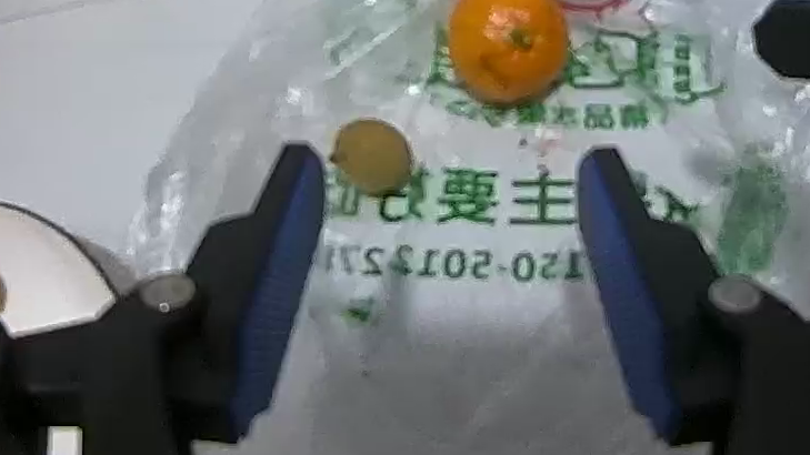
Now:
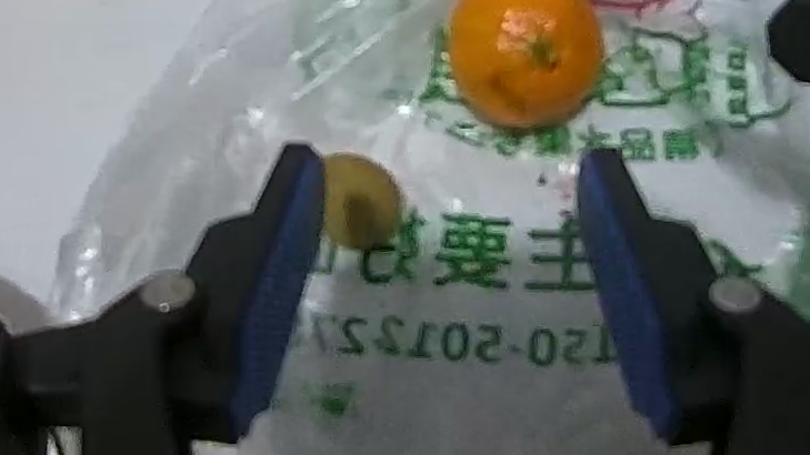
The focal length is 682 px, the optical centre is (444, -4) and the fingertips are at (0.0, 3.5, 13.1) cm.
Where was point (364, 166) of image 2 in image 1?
[383, 129]
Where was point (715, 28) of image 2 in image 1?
[663, 26]
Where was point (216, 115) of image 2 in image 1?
[264, 92]
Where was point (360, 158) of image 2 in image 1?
[380, 122]
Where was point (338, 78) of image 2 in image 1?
[361, 63]
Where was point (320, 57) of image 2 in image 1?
[346, 47]
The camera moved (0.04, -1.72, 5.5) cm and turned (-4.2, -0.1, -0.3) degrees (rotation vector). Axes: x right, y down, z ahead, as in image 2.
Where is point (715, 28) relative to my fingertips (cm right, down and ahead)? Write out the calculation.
Match in image 1: (663, 26)
Lens distortion: too large to triangulate
Depth by eye ≈ 20.8 cm
Right of the camera ≈ 8.8 cm
Down from the camera ≈ 1.0 cm
From the fingertips = (right, down, depth) − fingertips = (8.8, 1.0, 20.8) − (0.0, 3.5, 13.1) = (8.8, -2.5, 7.7) cm
Between the fingers? no
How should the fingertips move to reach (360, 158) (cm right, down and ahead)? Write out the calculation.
Match in image 1: (380, 122)
Lens distortion: small
With the camera's turn undone = (380, 122) rotated by (4.2, 0.1, 0.3) degrees = (381, 71)
Disparity in y = 71 − 158 = -87 px
Pixels from centre = 71 − (-4) = 75 px
Depth = (focal length × move down − pixels from centre × move ahead) ÷ disparity = (682 × (-1.72) − 75 × 5.5) ÷ (-87) = (-1173.04 − 412.5) ÷ (-87) = -1585.54 ÷ (-87) = 18.2 cm
Right of the camera = (x − centre x) × depth ÷ focal length = (360 − 444) × 18.2 ÷ 682 = -2.2 cm
Down from the camera = (y − centre y) × depth ÷ focal length = (158 − (-4)) × 18.2 ÷ 682 = 4.3 cm
From the fingertips = (right, down, depth) − fingertips = (-2.2, 4.3, 18.2) − (0.0, 3.5, 13.1) = (-2.2, 0.8, 5.1) cm
Between the fingers? no
